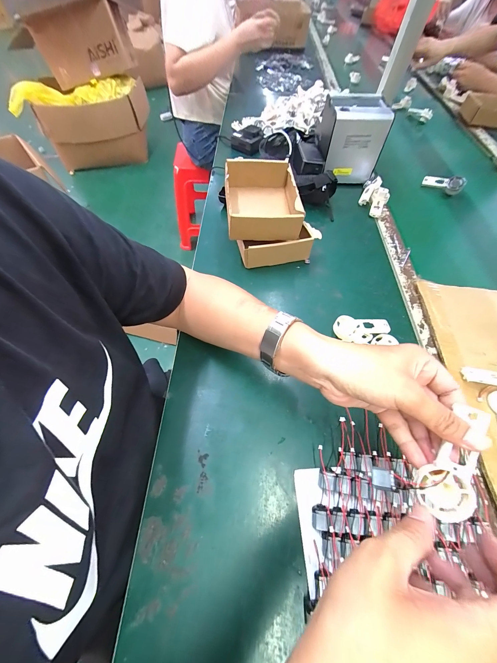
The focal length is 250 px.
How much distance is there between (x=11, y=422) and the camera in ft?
0.512

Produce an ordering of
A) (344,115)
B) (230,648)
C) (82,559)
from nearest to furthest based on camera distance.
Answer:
(82,559)
(230,648)
(344,115)

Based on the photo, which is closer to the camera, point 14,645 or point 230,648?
point 14,645

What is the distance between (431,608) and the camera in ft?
0.440

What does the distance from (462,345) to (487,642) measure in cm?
39.5

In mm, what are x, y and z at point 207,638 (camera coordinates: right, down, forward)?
(-40, 302, 246)

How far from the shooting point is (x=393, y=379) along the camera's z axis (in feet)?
0.679

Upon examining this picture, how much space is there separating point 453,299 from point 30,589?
2.089 ft

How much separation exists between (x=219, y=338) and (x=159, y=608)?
0.943ft

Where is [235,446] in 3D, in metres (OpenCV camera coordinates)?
(-0.018, 0.154, 0.337)

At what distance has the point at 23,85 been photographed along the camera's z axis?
4.955ft

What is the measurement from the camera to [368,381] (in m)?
0.210

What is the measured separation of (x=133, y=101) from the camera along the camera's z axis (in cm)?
181.9

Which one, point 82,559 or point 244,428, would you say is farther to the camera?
point 244,428

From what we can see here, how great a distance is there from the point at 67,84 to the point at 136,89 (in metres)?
0.463

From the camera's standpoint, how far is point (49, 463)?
16.8 cm

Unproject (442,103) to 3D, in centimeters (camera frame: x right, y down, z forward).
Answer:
(86.9, -102.2, 112.2)

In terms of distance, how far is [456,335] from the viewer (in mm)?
421

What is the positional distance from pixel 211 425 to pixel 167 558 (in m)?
0.145

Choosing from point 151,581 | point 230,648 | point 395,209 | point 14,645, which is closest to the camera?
point 14,645

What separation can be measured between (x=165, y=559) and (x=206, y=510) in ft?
0.198

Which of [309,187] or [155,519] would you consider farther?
[309,187]

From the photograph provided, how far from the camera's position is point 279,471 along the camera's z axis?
320 millimetres
